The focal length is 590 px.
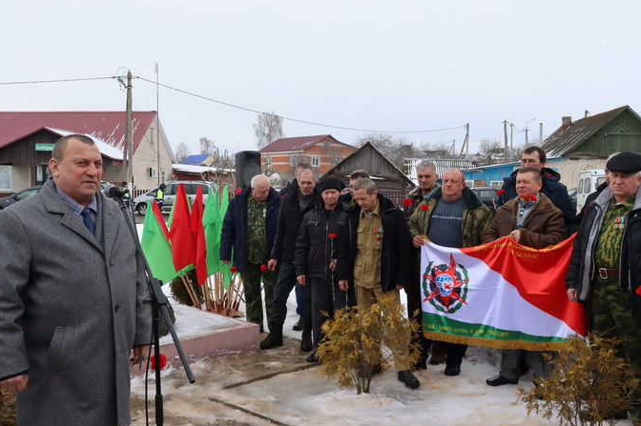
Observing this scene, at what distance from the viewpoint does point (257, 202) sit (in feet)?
22.2

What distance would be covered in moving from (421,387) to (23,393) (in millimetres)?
3424

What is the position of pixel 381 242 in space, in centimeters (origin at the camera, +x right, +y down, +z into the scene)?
(54, 26, 528)

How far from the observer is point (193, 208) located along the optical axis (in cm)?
739

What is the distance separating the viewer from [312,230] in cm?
591

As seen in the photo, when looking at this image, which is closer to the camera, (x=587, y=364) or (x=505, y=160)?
(x=587, y=364)

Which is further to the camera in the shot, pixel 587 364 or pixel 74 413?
pixel 587 364

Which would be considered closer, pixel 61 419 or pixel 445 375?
pixel 61 419

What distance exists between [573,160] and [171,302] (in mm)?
27491

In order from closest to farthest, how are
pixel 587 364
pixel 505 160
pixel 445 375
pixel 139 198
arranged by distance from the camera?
1. pixel 587 364
2. pixel 445 375
3. pixel 139 198
4. pixel 505 160

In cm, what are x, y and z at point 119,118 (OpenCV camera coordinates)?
(-1256, -591, 3684)

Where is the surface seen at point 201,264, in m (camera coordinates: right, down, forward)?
(-1.44, 0.63, 7.18)

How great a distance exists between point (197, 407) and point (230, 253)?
258cm

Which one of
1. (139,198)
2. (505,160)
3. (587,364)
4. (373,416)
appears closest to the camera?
(587,364)

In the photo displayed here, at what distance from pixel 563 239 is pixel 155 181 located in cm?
3810

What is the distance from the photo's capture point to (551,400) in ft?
11.8

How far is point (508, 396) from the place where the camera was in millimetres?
4762

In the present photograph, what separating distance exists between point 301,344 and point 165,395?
184 cm

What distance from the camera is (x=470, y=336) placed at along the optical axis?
5239mm

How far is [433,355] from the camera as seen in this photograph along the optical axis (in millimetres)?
5825

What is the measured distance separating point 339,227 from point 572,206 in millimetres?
2092

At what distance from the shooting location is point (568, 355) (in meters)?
3.88

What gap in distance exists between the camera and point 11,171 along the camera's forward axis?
33.3m
